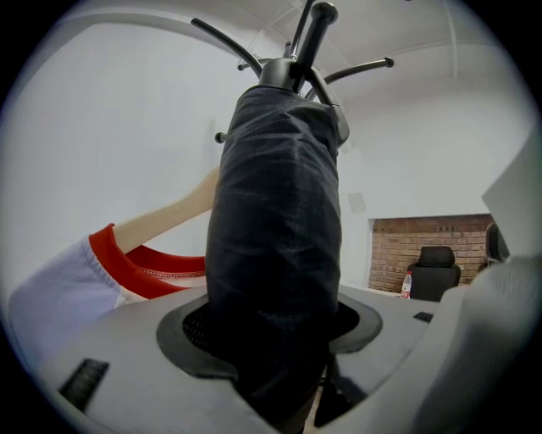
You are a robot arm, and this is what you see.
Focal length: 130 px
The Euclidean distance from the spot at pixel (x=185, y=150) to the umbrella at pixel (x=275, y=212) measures 42.0 cm.
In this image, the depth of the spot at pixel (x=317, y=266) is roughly 6.0 cm.
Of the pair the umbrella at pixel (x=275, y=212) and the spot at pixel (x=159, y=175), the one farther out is the spot at pixel (x=159, y=175).
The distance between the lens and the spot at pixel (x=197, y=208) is 10.9 cm.
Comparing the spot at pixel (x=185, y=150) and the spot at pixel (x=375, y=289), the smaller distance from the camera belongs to the spot at pixel (x=185, y=150).
